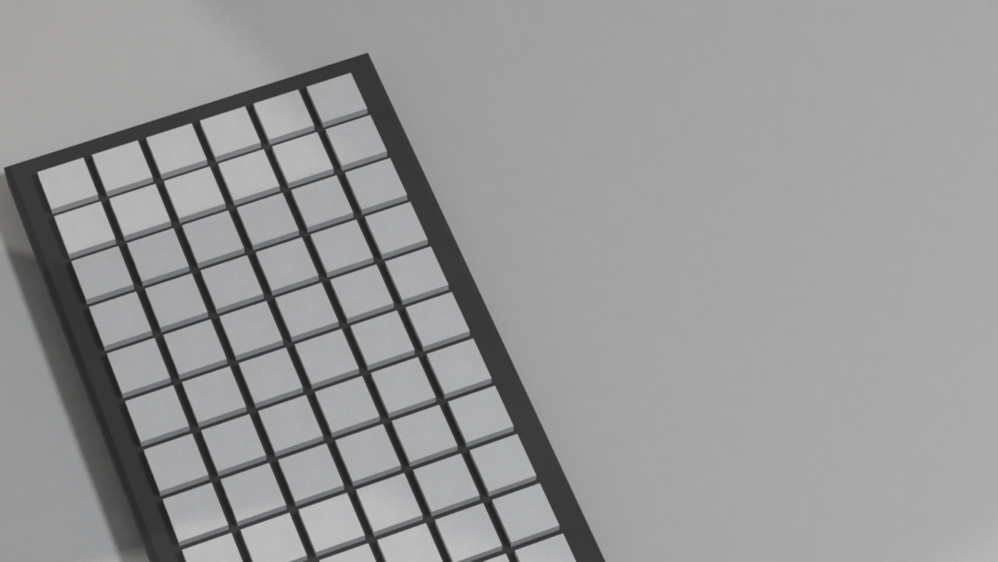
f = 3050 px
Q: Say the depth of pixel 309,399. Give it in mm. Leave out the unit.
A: 971
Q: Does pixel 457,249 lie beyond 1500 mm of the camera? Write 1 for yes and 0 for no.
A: 0
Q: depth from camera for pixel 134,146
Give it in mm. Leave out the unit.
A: 1021
